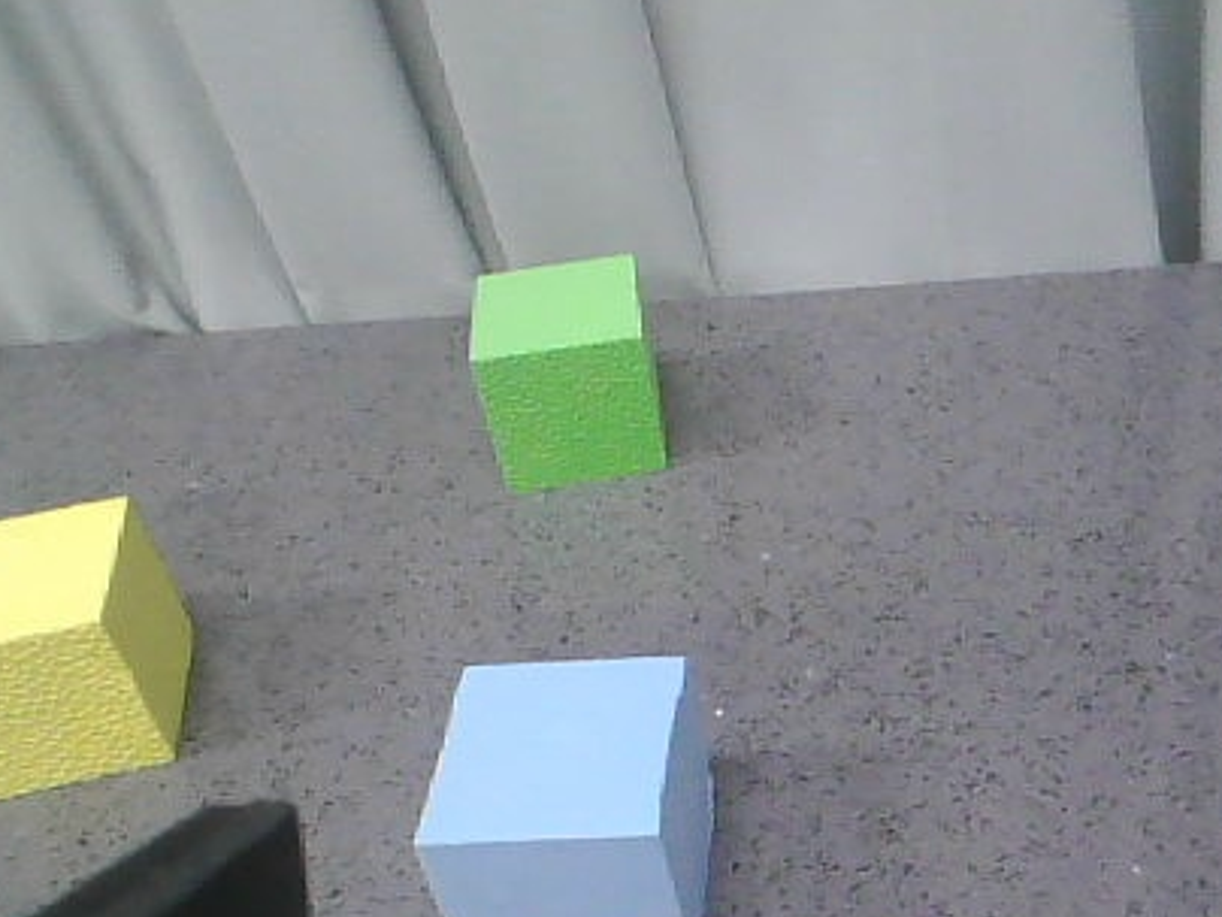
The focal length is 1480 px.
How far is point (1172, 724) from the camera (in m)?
0.441
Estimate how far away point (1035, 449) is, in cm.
55.2
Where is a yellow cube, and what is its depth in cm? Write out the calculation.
Pixel: (40, 643)
Endpoints: (9, 519), (67, 782)
Size in pixels = √((67 - 9)² + (782 - 519)²) = 269 px
Actual size ≈ 8.3 cm
Depth = focal length · actual size / size in pixels = 1480 · 8.3 / 269 = 45.7 cm
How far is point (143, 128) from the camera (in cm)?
62.5
